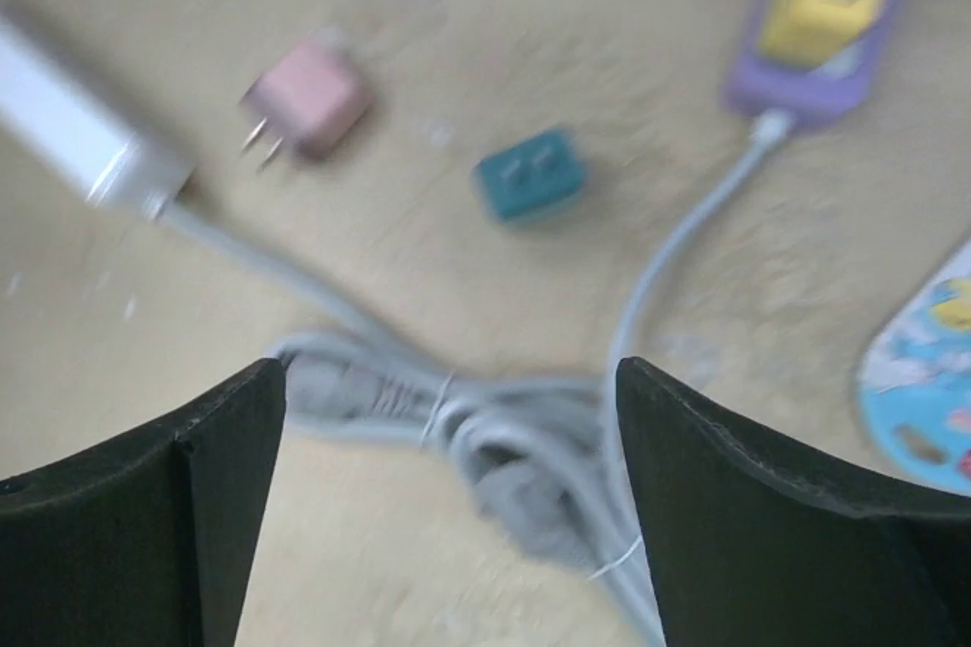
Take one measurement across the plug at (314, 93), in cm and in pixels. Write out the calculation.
Real span ≈ 4.9 cm
Edge pixels: (271, 137), (347, 61)
Span in pixels = sqrt((347 - 271)^2 + (137 - 61)^2) = 107 px
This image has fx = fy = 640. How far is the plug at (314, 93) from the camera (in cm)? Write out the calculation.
Distance = focal length * real span / span in pixels = 640 * 4.9 / 107 = 29.3 cm
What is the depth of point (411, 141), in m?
0.310
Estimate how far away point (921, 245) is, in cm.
27.5
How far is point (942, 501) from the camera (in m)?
0.068
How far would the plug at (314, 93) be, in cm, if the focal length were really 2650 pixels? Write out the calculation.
Distance = focal length * real span / span in pixels = 2650 * 4.9 / 107 = 121.4 cm
